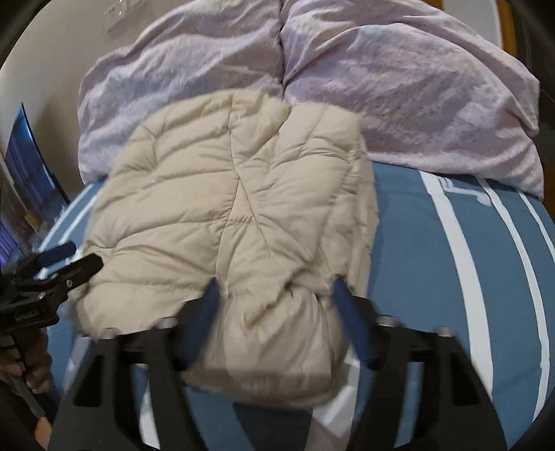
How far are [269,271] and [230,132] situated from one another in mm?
139

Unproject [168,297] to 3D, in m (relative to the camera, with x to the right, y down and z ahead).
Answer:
(-0.059, 0.039, 0.102)

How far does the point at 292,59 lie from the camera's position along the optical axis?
266 millimetres

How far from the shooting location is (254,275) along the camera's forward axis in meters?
0.103

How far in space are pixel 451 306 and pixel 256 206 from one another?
0.184m

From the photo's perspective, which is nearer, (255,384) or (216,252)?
(255,384)

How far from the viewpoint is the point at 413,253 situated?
0.175 metres

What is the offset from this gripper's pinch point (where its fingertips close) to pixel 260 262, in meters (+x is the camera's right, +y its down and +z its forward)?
(-0.009, -0.018, -0.022)

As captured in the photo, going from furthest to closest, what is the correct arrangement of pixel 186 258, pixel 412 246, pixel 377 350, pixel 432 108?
pixel 432 108, pixel 412 246, pixel 186 258, pixel 377 350

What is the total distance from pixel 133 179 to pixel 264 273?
16.5 cm

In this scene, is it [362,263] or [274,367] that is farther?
[362,263]

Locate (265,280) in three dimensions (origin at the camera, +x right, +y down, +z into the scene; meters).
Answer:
(-0.006, 0.026, 0.099)

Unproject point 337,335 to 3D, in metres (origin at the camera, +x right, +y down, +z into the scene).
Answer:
(0.031, 0.056, 0.097)

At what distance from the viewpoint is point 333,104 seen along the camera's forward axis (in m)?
0.272

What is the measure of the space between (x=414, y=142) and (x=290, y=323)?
12.06 inches

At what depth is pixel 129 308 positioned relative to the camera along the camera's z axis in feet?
0.301

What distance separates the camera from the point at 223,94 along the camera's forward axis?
0.674ft

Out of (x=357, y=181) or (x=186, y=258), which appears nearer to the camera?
(x=186, y=258)

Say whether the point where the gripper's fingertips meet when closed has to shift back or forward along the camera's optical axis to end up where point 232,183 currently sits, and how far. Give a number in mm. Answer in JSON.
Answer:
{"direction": "forward", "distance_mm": 20}

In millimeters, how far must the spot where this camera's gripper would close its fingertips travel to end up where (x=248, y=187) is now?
69

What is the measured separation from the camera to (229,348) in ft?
0.259

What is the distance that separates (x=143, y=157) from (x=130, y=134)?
0.903 feet

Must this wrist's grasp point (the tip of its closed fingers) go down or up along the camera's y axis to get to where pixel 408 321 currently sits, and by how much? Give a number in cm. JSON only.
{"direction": "down", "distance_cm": 3.9}

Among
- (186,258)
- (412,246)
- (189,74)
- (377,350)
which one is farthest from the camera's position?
(189,74)

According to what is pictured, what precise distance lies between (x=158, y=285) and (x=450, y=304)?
0.731ft

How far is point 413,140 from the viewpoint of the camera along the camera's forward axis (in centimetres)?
25.0

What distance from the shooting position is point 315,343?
0.087m
